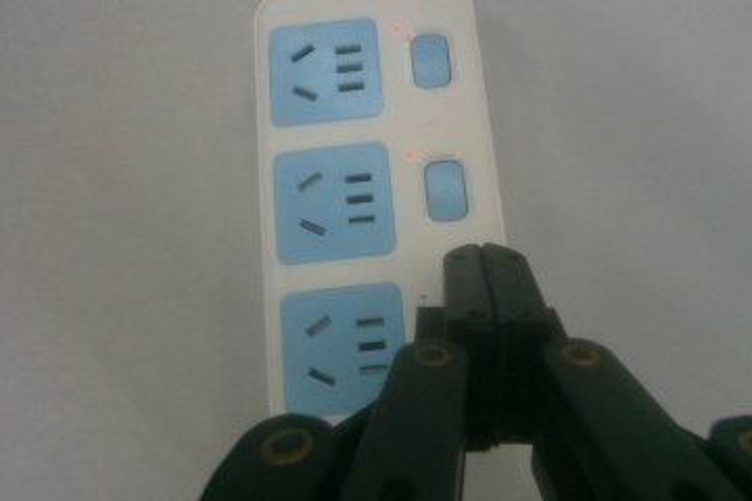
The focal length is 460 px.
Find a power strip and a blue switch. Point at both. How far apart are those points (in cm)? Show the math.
Power strip: pixel (381, 186), depth ≈ 13.2 cm
Blue switch: pixel (429, 51), depth ≈ 14.0 cm
Offset in the image plane ≈ 4.5 cm
Depth offset = 14.0 - 13.2 = 0.8 cm
Distance = √(offset in the image plane² + depth offset²) = √(4.5² + 0.8²) = 4.6 cm
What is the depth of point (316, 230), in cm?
13.0
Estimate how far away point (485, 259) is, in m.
0.099
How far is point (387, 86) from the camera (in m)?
0.138
